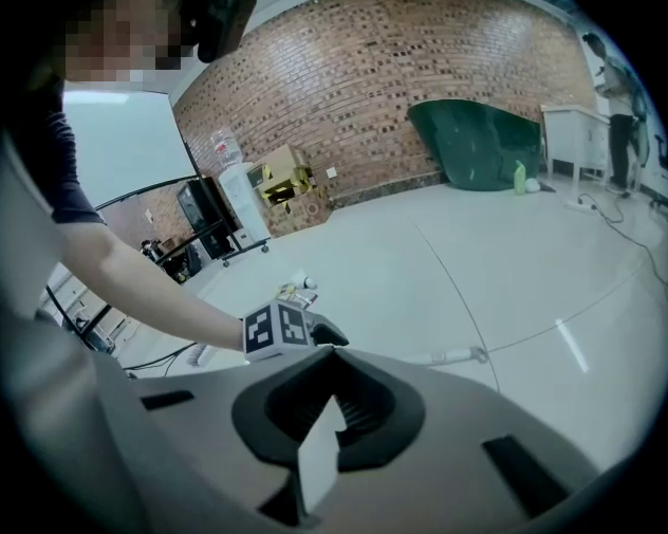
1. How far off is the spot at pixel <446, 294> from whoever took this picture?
15.9 inches
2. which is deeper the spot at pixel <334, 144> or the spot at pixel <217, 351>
The spot at pixel <334, 144>
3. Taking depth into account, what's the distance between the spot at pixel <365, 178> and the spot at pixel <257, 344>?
64.9 inches
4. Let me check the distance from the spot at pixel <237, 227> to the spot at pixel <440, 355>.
97.3 inches
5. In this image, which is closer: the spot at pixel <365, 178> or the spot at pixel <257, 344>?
The spot at pixel <257, 344>
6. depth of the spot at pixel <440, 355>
11.2 inches
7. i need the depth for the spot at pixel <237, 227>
79.6 inches
